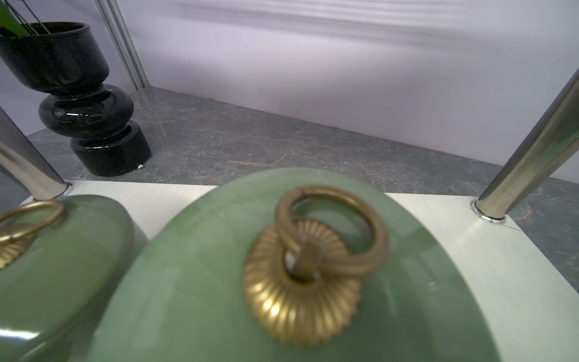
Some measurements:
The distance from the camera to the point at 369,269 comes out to 4.1 centimetres.
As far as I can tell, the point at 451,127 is 39.5 centimetres from the camera.
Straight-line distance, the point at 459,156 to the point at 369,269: 48.7 centimetres.
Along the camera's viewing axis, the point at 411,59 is 35.4 centimetres out.
